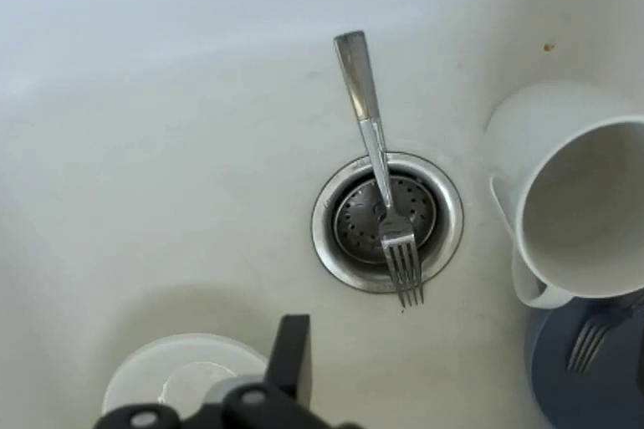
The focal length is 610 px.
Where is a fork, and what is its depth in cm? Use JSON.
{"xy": [351, 46], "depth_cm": 39.2}
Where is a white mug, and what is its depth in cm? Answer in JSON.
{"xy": [600, 167], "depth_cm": 39.7}
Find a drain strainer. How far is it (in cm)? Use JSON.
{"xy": [362, 211], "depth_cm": 45.1}
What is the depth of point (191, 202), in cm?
42.8
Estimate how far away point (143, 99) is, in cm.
39.4
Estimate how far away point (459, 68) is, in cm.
40.4
